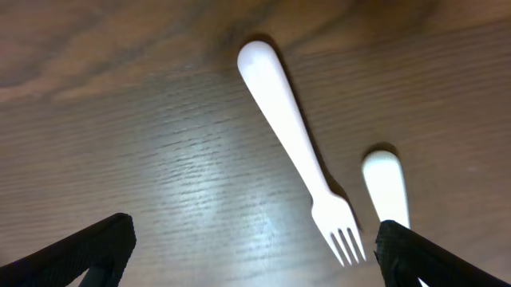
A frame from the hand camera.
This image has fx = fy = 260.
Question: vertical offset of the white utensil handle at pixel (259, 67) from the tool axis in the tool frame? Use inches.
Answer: 2 inches up

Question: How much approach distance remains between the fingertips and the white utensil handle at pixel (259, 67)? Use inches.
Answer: 3 inches

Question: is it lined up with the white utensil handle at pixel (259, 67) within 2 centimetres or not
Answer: nope

